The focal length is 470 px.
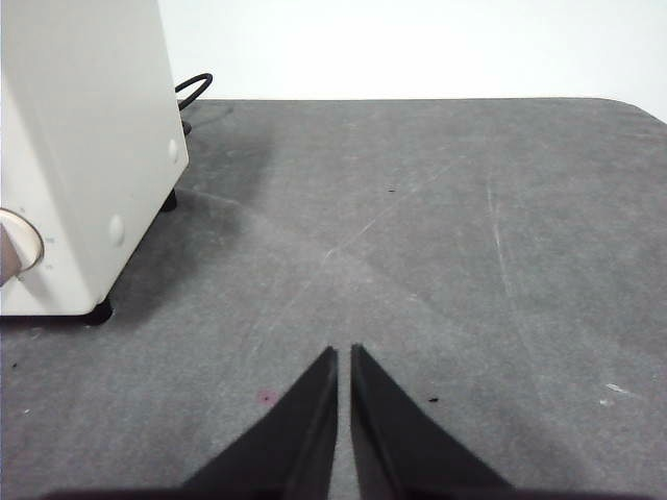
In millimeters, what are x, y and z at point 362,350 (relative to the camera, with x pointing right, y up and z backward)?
(5, -26, -117)

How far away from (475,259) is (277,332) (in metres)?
0.163

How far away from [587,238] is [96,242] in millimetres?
359

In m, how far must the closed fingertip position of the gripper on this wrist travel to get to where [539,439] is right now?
0.161

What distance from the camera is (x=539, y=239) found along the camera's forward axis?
0.384 metres

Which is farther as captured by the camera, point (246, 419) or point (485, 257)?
point (485, 257)

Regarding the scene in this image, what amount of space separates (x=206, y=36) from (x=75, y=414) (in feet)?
1.781

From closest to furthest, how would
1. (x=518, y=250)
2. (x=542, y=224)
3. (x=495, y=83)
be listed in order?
(x=518, y=250), (x=542, y=224), (x=495, y=83)

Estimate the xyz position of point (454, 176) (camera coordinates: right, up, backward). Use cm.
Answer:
(11.5, 7.4, -48.1)

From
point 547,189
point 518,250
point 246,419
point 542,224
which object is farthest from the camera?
point 547,189

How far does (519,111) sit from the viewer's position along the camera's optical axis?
0.652m

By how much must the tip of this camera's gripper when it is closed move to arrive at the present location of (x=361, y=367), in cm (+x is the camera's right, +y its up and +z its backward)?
(0.3, 0.3, 1.8)

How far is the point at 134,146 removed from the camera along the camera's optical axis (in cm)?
31.2

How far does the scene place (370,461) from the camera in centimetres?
8.9

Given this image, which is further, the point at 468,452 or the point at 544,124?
the point at 544,124

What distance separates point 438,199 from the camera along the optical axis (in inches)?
17.31

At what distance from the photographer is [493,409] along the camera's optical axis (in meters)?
0.248

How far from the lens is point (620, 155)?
0.529m

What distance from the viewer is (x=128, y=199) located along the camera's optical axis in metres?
0.303

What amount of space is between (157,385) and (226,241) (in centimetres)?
14.5

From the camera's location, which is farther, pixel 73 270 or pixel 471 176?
pixel 471 176

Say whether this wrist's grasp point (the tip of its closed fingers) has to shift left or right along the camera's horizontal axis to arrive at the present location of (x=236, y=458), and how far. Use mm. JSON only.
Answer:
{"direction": "left", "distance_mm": 17}

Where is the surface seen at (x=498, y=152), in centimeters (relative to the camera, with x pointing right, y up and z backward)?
(17.7, 10.8, -53.1)

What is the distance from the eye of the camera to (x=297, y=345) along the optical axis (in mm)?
285

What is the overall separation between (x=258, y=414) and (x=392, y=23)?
560 millimetres

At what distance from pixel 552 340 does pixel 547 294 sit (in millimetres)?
46

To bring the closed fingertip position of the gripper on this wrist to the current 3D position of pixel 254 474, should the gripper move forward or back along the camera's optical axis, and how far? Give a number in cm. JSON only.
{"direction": "back", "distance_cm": 5.5}
